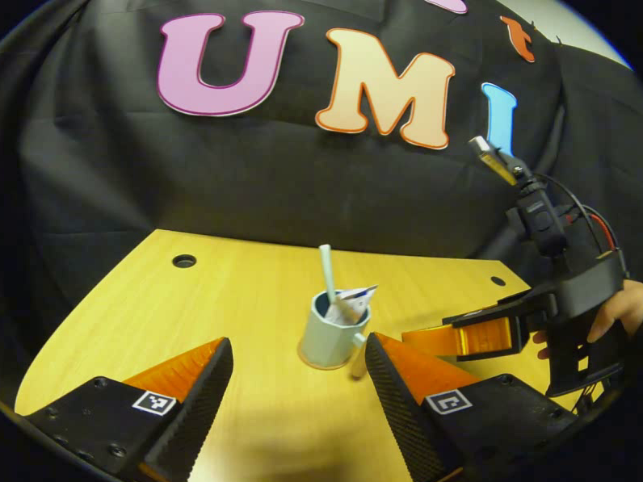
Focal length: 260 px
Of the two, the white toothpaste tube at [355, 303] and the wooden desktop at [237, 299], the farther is the wooden desktop.
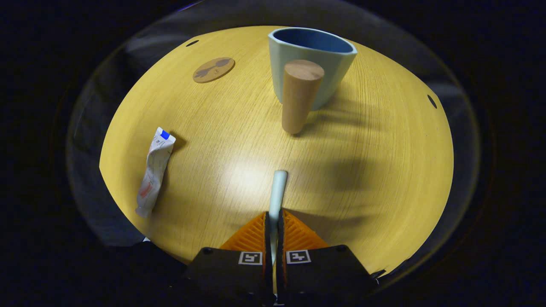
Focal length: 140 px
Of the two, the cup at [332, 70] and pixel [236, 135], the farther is pixel [236, 135].
